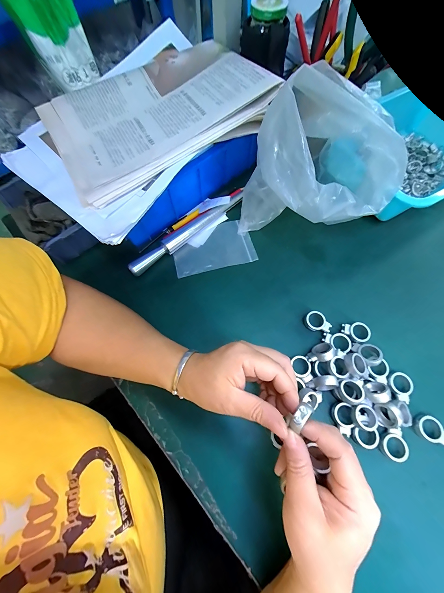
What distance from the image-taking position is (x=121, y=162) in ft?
0.903

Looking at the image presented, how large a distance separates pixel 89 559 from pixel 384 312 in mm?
393

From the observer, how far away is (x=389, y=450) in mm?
256

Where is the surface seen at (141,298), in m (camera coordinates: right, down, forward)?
(-0.124, 0.003, 0.342)

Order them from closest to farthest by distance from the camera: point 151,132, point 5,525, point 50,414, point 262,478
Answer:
point 5,525
point 50,414
point 262,478
point 151,132

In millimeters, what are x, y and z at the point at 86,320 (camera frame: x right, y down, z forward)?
(-147, 25, 242)

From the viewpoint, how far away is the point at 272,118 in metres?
0.228

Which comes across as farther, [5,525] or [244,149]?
[244,149]

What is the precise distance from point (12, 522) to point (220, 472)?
0.585 feet

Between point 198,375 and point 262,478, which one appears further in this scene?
point 262,478

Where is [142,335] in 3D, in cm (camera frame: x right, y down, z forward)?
(-9.0, 4.4, 25.3)

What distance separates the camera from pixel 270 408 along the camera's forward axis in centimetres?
19.7

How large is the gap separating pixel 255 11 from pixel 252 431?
514 mm

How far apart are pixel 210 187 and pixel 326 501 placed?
39.7 centimetres

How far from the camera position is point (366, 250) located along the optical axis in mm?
346

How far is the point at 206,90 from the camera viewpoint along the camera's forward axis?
0.949 ft

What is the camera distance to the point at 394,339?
304mm

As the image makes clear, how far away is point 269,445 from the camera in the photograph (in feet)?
0.840

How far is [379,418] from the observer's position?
0.837ft

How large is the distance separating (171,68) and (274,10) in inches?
6.09

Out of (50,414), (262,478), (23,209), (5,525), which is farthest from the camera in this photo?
(23,209)

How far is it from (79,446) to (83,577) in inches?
3.09
